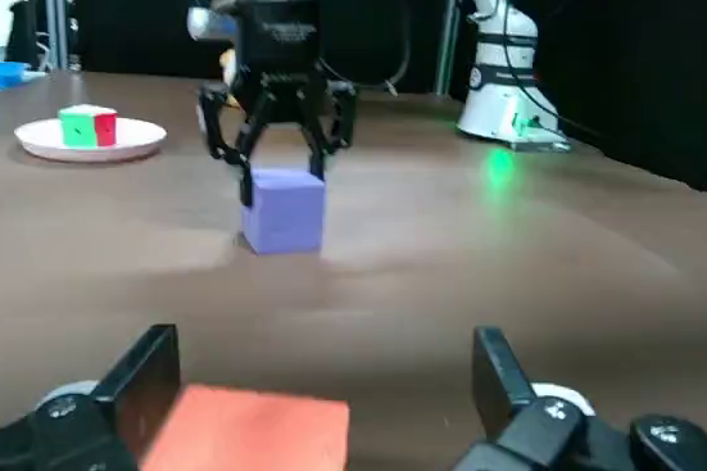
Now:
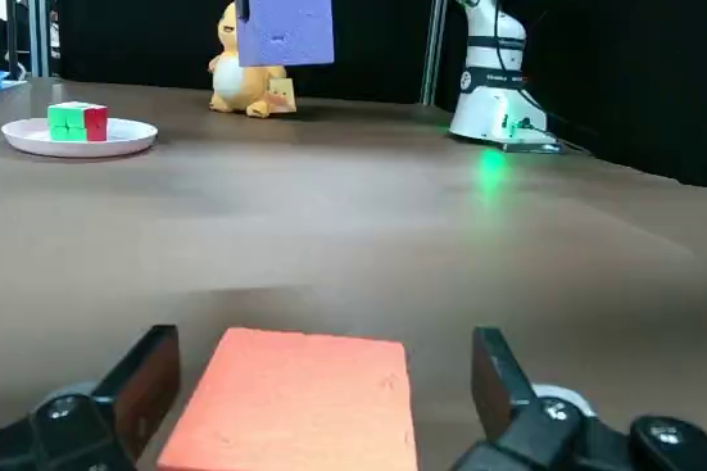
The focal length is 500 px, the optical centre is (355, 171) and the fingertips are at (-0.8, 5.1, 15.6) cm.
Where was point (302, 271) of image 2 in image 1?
[304, 278]
